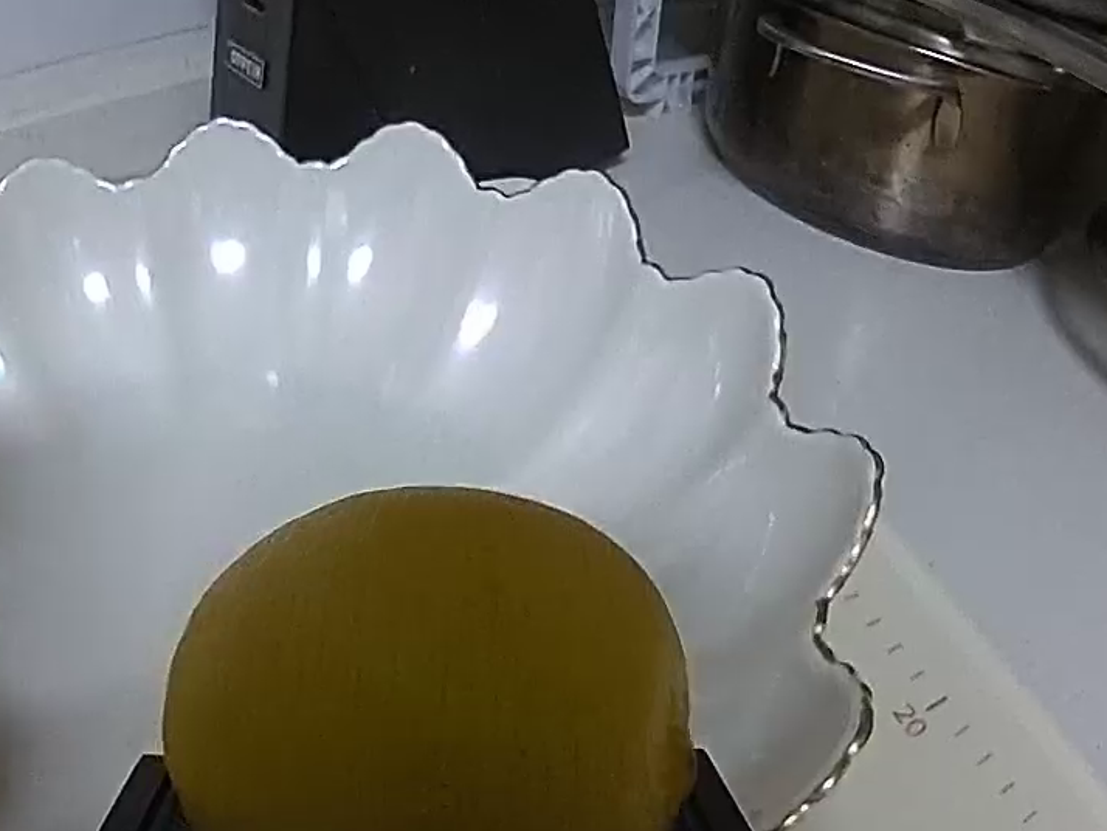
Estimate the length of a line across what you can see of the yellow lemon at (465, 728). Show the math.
Physical size ≈ 5.4 cm
Endpoints: (162, 728), (689, 728)
Size in pixels = 689 - 162 = 527 px
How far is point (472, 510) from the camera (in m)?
0.10
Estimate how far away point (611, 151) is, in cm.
40.4
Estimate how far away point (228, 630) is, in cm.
9.5
